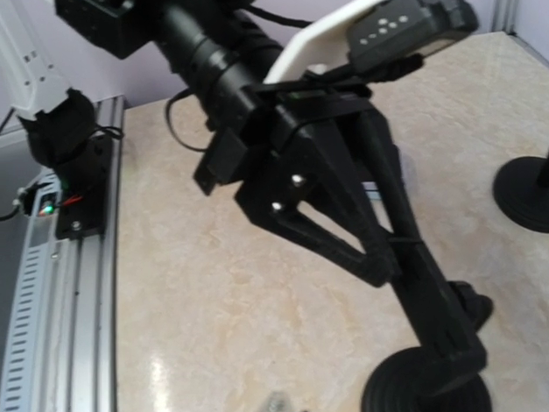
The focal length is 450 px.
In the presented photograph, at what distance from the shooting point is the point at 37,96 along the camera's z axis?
0.455 m

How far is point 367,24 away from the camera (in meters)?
0.175

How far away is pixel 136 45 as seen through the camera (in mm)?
263

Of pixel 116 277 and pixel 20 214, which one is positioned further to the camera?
pixel 20 214

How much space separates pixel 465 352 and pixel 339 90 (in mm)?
144

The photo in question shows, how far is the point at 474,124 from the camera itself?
0.588 metres

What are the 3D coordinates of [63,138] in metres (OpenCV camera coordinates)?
(-0.251, -0.080, 0.499)

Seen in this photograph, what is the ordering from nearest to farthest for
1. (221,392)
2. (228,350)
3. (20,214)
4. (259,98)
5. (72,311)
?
(259,98) → (221,392) → (228,350) → (72,311) → (20,214)

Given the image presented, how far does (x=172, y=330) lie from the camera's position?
1.440ft

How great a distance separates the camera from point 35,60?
440 mm

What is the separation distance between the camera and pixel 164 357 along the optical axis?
1.374 ft

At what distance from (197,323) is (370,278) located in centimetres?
27.9

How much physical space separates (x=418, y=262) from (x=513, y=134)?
1.517 ft

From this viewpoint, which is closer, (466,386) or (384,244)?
(384,244)

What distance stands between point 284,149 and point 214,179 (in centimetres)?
3.7

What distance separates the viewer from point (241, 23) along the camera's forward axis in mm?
235

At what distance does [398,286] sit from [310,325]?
0.741ft

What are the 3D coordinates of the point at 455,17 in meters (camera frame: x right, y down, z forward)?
(0.069, -0.071, 0.155)

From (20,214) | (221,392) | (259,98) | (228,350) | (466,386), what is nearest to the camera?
(259,98)

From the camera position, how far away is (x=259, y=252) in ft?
1.609

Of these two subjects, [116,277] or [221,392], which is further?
[116,277]

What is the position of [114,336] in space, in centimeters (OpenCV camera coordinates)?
(-16.8, 13.7, 44.4)

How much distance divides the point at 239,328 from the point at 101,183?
0.296 metres
